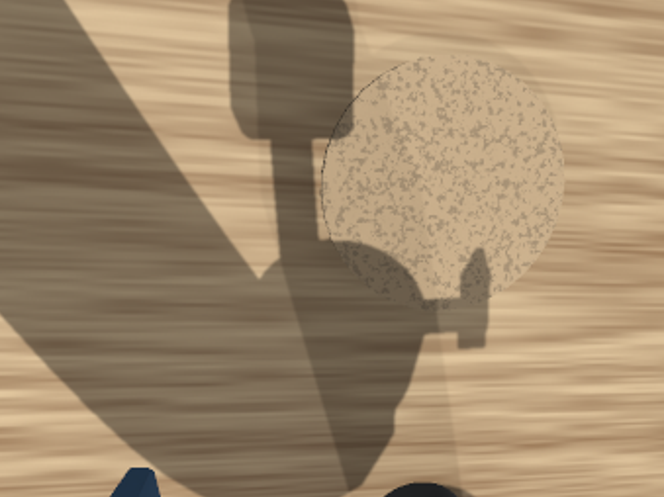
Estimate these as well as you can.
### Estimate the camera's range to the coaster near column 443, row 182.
around 10.5 inches

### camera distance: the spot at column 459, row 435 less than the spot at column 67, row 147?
no

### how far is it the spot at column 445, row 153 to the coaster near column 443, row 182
around 0.5 inches

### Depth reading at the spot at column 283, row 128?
around 10.1 inches

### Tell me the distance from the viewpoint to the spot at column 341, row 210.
around 10.3 inches

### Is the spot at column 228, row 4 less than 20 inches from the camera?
yes

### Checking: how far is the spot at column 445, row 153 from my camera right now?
around 10.4 inches

